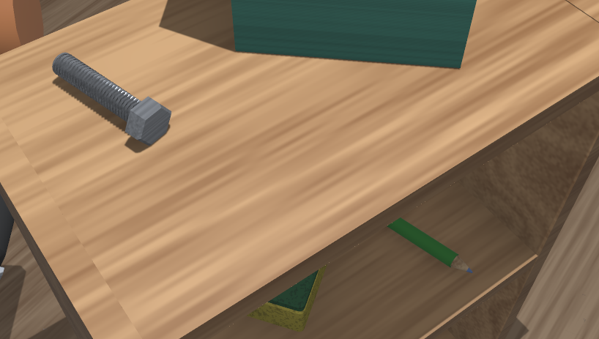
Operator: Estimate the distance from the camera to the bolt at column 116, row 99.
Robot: Maybe 27.5 centimetres.
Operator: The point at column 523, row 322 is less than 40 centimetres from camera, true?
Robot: No
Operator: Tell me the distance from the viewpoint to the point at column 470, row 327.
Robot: The point at column 470, row 327 sits about 55.5 centimetres away.
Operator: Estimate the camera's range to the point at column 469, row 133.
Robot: Its depth is about 28.1 centimetres.
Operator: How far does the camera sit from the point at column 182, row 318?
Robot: Estimated at 23.2 centimetres.
